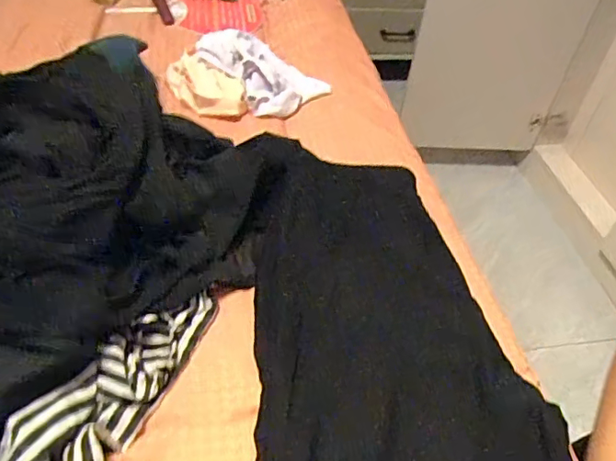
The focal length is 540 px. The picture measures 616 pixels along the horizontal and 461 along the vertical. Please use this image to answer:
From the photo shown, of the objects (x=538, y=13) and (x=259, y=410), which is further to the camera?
(x=538, y=13)

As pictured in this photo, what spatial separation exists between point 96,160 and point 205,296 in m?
0.194

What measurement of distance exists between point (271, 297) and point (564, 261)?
985mm

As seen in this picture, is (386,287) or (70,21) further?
(70,21)

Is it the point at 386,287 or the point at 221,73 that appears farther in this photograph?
the point at 221,73

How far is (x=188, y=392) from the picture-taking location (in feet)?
1.743

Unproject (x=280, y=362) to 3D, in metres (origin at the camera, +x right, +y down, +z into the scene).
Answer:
(-0.028, 0.138, 0.563)

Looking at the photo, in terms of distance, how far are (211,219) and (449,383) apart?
0.327 metres

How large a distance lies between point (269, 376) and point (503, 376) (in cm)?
23.8

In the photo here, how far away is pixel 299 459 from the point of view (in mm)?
487

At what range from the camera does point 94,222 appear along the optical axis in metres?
0.580

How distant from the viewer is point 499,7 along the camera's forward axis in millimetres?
1190

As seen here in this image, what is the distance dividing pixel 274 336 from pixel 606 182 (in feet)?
3.633

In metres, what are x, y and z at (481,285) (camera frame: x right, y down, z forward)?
(0.431, 0.136, 1.344)

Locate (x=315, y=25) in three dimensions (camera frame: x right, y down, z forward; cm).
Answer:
(1.6, -43.1, 113.2)

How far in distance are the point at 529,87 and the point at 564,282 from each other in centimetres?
52.3

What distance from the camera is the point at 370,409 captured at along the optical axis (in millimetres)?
530

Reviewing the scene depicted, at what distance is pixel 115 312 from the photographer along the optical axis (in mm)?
554

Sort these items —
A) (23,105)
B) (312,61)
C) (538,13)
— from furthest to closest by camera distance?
(538,13) > (312,61) > (23,105)

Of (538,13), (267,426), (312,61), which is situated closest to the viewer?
(267,426)

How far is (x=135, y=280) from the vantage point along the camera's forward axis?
585mm

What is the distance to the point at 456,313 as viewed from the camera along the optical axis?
0.607 m

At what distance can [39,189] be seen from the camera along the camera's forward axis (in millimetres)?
561
